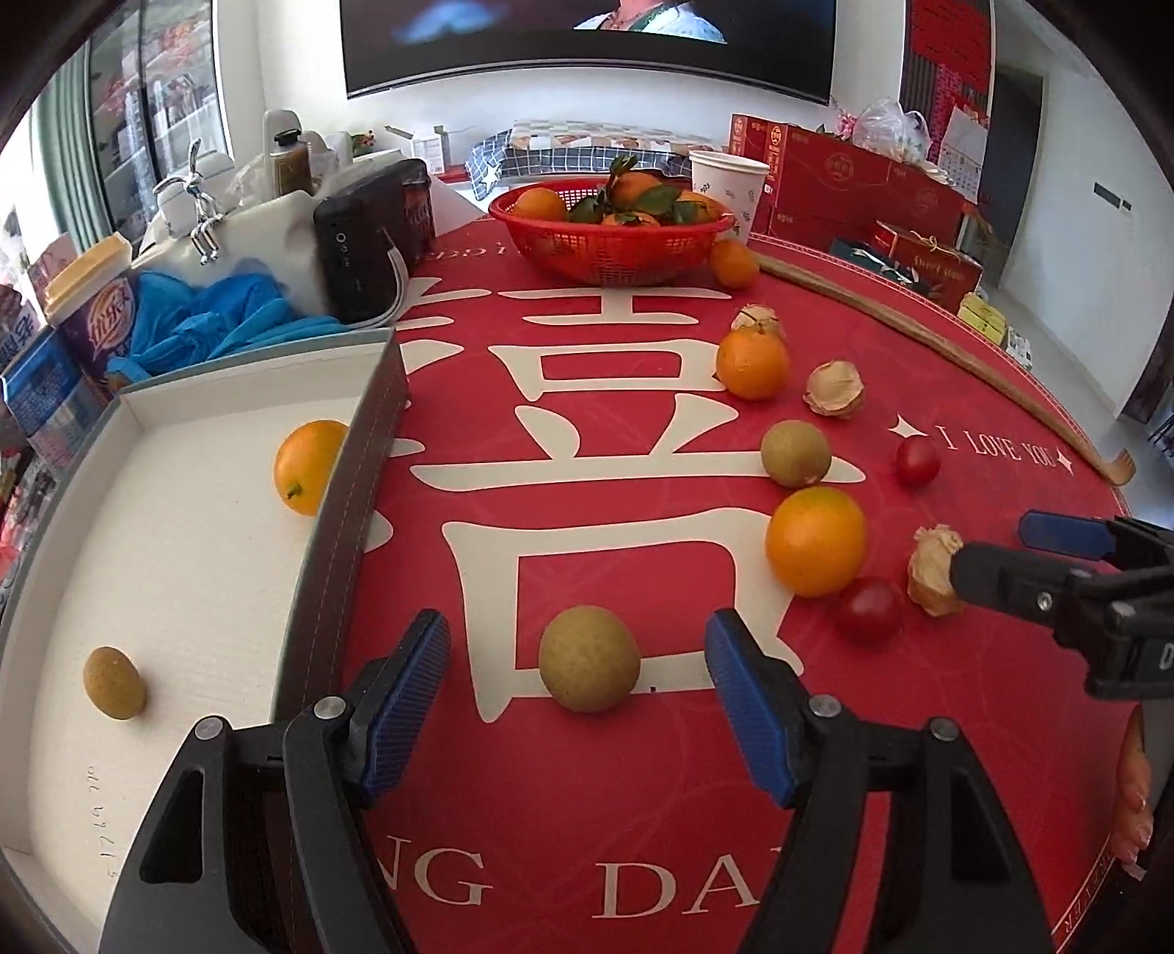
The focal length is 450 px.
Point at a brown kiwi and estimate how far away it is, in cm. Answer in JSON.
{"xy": [589, 657], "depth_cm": 10.1}
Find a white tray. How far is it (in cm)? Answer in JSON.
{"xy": [191, 558], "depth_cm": 13.5}
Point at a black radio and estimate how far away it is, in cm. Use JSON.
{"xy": [371, 243], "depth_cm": 21.1}
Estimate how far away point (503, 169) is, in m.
1.134
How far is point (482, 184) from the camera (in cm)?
119.3
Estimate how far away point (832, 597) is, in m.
0.132
